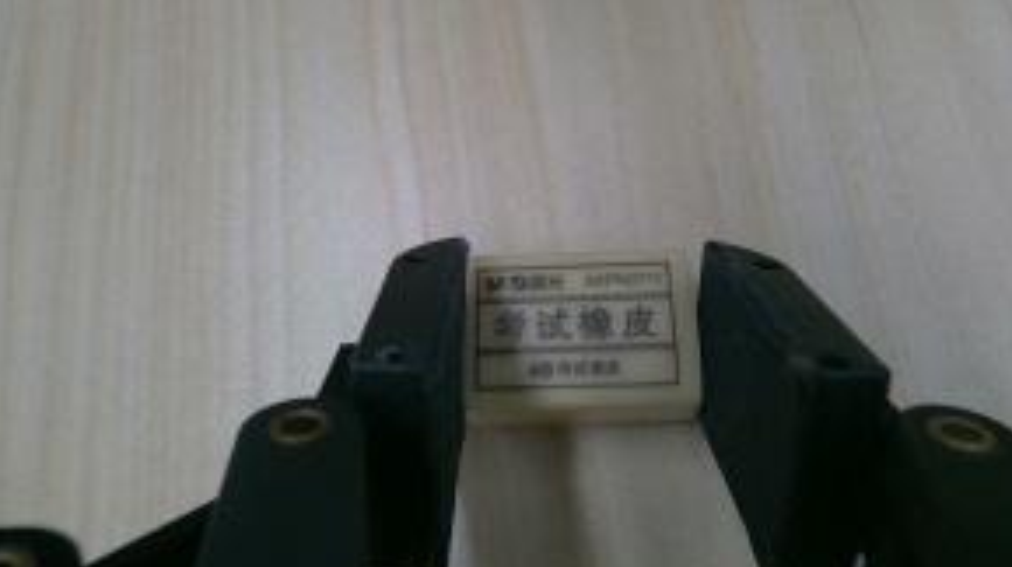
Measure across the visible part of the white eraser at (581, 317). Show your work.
Physical span ≈ 2.3 cm
Endpoints: (581, 257), (581, 421)
Span in pixels = 421 − 257 = 164 px
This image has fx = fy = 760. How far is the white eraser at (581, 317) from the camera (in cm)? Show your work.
Depth = focal length × physical span / span in pixels = 760 × 2.3 / 164 = 10.7 cm
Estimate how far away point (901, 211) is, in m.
0.120
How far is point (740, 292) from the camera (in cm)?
8.0
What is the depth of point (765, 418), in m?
0.073
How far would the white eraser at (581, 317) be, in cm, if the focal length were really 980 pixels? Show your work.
Depth = focal length × physical span / span in pixels = 980 × 2.3 / 164 = 13.7 cm
